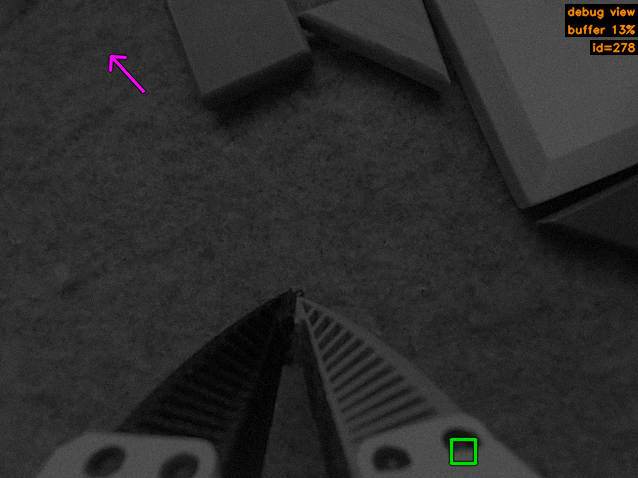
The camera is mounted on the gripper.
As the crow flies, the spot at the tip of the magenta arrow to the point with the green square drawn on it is 15cm.
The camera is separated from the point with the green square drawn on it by 7cm.
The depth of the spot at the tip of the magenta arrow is 15cm.
